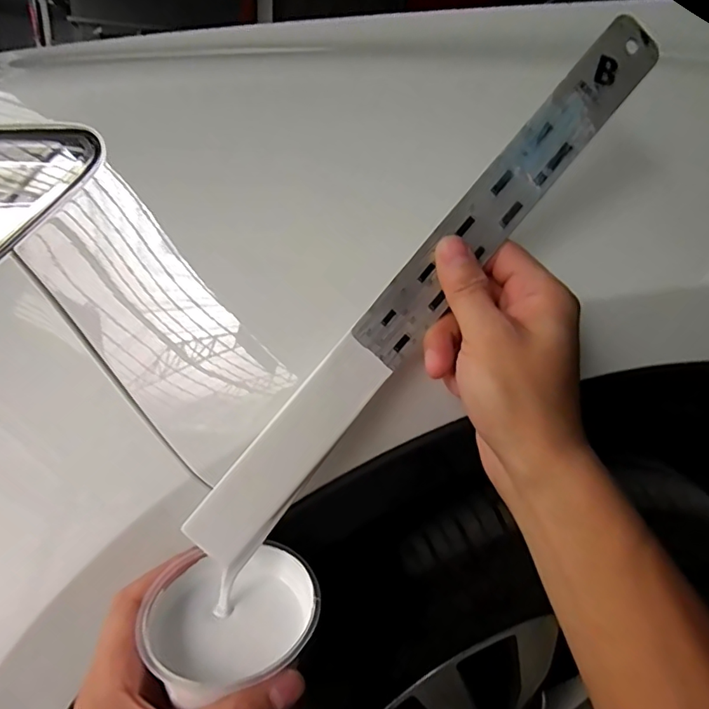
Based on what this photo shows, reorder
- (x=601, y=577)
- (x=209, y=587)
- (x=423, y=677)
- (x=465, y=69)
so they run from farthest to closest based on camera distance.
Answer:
(x=423, y=677)
(x=465, y=69)
(x=209, y=587)
(x=601, y=577)

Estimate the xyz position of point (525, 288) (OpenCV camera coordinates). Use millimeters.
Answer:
(82, -31, 241)

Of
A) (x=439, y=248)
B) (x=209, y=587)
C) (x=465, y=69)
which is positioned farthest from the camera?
(x=465, y=69)

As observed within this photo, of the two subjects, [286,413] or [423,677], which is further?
[423,677]

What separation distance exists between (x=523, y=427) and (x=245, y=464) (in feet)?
0.445

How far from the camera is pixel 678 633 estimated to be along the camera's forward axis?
186 millimetres

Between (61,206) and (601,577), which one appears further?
(61,206)

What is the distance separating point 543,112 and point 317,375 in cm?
17.4

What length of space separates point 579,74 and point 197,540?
0.305m

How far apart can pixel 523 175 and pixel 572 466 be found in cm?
14.5

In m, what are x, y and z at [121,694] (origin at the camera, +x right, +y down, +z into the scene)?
(-0.106, 0.155, 0.233)

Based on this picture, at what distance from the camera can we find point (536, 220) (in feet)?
0.995

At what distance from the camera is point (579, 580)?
204 millimetres

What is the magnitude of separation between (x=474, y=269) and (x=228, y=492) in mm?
165

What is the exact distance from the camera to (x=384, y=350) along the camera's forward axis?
259 millimetres

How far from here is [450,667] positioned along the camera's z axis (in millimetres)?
445

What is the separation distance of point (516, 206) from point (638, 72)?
9.3cm

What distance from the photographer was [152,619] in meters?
0.256

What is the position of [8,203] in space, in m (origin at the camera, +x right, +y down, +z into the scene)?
(-0.226, -0.099, 0.331)

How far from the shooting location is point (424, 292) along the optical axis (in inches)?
10.13

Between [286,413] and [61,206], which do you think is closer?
[286,413]

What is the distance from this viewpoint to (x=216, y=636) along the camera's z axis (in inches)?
10.46

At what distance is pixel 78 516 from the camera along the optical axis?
1.402 ft
